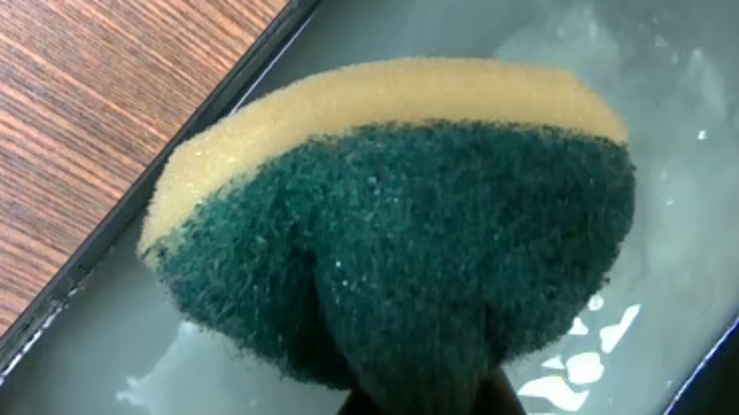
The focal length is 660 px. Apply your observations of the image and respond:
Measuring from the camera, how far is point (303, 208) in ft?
0.237

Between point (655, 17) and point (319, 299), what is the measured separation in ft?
0.496

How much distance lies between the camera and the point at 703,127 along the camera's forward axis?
7.58 inches

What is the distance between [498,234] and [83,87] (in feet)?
0.384

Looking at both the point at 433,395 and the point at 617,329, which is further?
the point at 617,329

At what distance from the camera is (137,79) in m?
0.156

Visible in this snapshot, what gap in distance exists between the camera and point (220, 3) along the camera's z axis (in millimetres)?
155

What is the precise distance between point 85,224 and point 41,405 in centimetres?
4.5

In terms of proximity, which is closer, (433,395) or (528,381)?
(433,395)

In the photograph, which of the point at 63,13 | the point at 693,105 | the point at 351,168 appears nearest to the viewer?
the point at 351,168

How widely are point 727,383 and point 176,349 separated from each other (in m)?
0.168

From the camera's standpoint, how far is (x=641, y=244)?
0.198 meters

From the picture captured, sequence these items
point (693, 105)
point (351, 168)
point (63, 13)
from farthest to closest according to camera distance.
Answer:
point (693, 105), point (63, 13), point (351, 168)

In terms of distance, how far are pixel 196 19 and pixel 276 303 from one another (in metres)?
0.101

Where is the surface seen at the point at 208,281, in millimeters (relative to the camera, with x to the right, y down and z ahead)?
(-17, 8, 74)

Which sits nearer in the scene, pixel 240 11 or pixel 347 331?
pixel 347 331

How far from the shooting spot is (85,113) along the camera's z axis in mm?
155

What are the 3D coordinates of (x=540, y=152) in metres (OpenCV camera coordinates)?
(0.019, -0.006, 0.071)

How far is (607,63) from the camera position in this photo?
17.9 centimetres

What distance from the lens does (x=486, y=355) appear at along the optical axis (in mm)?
77

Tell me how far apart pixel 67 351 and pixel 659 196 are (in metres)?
0.168

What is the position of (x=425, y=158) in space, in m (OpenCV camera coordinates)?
(0.006, -0.005, 0.071)

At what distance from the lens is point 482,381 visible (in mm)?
80
